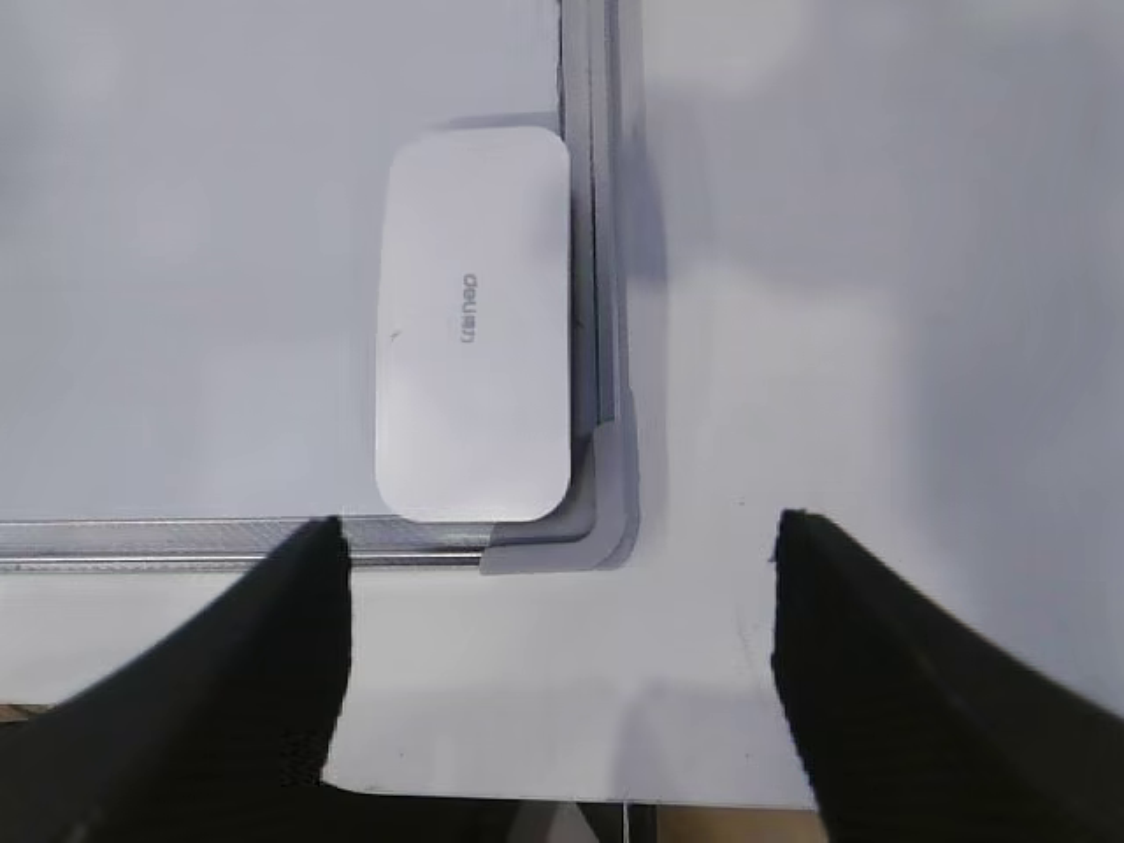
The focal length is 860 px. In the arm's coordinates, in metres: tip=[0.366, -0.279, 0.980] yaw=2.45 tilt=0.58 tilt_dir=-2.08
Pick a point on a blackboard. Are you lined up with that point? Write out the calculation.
Blackboard: pixel (606, 318)
Going straight down, the gripper lands at: (607, 539)
Gap right in the picture ≈ 0.001 m
Gap up in the picture ≈ 0.075 m
Picture right, in the arm's axes = (cos(yaw), sin(yaw)) = (cos(2.45), sin(2.45)) = (-0.770, 0.638)
Picture up, in the arm's axes = (-sin(yaw), cos(yaw)) = (-0.638, -0.770)
Move = gap right · picture right + gap up · picture up = 0.001 · (-0.770, 0.638) + 0.075 · (-0.638, -0.770) = (-0.049, -0.057) m
Target = tip + move = (0.366, -0.279) + (-0.049, -0.057) = (0.317, -0.336) m
Distance to move = √((-0.049)² + (-0.057)²) = 0.075 m
Lined up (within 0.02 m)? 0.075 ≥ 0.02, so no
